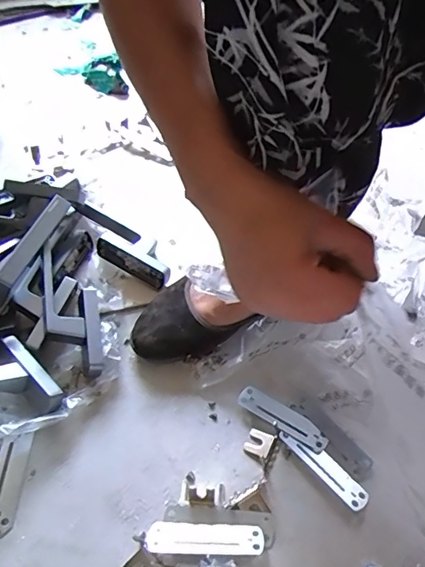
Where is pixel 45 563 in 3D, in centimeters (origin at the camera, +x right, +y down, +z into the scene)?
(-14.3, 23.9, 39.3)

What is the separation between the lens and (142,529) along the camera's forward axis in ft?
1.343

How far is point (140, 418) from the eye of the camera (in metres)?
0.471

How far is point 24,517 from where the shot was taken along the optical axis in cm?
41.5

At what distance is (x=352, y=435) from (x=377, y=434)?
0.95 inches

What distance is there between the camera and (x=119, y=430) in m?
0.465

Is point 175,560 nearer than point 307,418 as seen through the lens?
Yes

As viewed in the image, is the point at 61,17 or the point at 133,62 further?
the point at 61,17

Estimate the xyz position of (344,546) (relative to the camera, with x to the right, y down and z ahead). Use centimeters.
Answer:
(11.3, 22.6, 39.5)

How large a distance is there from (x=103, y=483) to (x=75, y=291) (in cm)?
22.6

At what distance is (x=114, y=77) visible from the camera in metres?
0.890

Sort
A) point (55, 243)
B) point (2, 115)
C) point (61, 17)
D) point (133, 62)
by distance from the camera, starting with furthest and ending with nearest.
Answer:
point (61, 17)
point (2, 115)
point (55, 243)
point (133, 62)

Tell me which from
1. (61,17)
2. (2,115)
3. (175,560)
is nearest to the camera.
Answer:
(175,560)

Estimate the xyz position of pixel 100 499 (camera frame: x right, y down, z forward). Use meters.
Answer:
(-0.103, 0.200, 0.425)

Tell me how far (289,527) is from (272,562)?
0.108ft

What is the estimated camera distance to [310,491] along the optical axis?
428mm

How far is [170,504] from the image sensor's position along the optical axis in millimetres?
421

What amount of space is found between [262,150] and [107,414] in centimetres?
32.1

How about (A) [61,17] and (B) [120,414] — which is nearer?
(B) [120,414]

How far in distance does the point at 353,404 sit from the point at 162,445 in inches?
7.82

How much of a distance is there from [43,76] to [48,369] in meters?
0.671

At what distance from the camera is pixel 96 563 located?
1.284 feet

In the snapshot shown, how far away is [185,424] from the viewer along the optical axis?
18.55 inches
